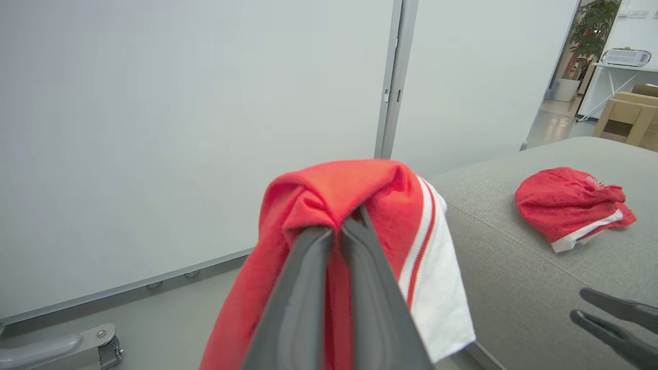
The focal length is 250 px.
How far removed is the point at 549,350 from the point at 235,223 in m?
0.660

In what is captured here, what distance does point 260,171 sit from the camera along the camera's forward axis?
2.057ft

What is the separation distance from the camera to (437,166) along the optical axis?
1.002 m

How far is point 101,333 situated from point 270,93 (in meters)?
0.604

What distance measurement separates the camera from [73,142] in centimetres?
41.8

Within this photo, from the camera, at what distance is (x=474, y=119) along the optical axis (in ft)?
3.244

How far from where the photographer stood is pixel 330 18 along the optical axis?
555mm

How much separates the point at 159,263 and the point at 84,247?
0.500ft

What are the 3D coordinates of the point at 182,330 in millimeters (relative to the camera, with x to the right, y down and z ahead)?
(-341, 356, 559)

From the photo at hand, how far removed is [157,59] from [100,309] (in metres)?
0.615

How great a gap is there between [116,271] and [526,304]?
0.808m

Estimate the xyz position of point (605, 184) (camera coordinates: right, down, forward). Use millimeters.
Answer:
(643, 21, 560)

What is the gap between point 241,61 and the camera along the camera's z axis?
1.652ft

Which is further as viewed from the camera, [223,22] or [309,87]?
[309,87]

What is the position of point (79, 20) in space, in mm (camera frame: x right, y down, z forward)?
(-387, -239, 358)

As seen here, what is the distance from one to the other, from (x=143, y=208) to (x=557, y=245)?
0.759m

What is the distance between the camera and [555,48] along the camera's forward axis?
105.9cm

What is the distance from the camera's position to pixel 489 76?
0.918m

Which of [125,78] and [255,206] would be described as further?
[255,206]

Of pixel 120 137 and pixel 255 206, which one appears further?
pixel 255 206

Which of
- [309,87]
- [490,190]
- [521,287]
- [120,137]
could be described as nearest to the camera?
[521,287]

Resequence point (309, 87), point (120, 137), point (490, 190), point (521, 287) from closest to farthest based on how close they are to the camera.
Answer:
point (521, 287), point (120, 137), point (490, 190), point (309, 87)

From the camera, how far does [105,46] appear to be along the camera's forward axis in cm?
38.8
